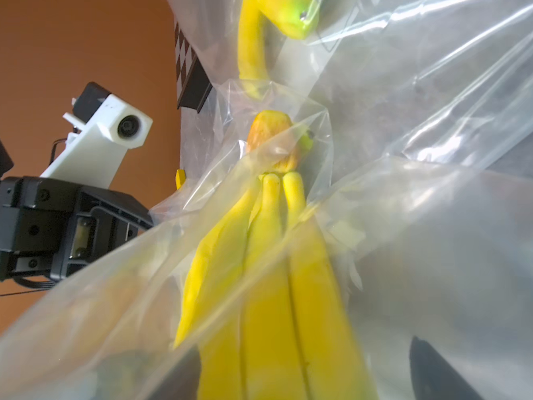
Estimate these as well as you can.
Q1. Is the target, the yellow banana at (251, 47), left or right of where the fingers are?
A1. left

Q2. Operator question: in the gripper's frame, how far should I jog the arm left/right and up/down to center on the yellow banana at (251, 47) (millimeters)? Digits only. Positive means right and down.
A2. (-57, -99)

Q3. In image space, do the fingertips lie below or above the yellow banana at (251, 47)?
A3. below

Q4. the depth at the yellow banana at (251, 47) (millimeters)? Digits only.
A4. 270

